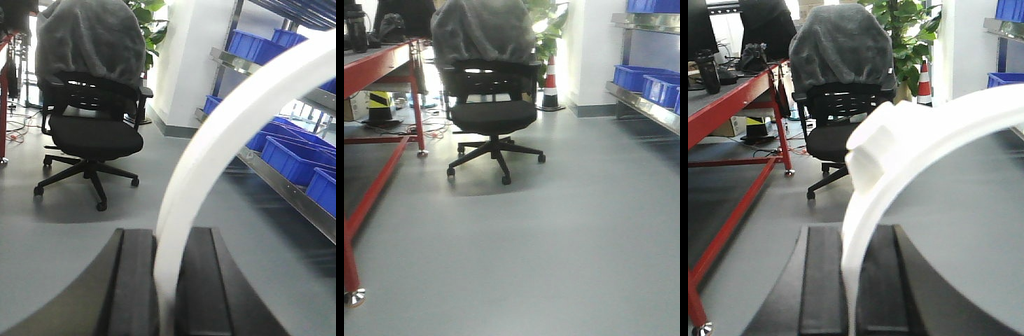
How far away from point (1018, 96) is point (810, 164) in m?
2.614

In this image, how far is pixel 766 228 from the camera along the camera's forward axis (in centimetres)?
198.3

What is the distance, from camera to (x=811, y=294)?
81 mm

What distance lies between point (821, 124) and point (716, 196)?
0.875 meters

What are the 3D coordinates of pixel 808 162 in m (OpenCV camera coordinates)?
(-0.370, -0.047, 2.712)

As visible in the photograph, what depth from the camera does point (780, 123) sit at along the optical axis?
2.358m

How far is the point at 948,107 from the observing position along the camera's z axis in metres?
0.093

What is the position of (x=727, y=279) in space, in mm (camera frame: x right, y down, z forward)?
(-604, 525, 1653)

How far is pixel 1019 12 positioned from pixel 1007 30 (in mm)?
156

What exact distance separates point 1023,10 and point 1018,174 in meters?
0.946

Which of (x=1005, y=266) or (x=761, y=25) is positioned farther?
(x=761, y=25)

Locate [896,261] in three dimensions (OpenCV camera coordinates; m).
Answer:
(0.010, 0.024, 0.091)

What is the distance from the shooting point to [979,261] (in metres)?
1.568

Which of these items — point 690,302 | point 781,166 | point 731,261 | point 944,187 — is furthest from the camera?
point 781,166

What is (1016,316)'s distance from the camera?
4.295 ft

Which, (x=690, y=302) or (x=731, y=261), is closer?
(x=690, y=302)

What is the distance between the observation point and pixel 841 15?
6.778ft

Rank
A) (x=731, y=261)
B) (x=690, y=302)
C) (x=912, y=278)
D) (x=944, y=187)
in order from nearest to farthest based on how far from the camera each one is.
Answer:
(x=912, y=278)
(x=690, y=302)
(x=731, y=261)
(x=944, y=187)

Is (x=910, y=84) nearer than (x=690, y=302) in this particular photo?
No

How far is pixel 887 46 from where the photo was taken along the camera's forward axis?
6.847 feet

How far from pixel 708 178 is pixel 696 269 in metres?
1.230

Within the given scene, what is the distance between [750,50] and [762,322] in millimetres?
2304

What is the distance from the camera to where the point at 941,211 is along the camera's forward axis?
1.926 meters
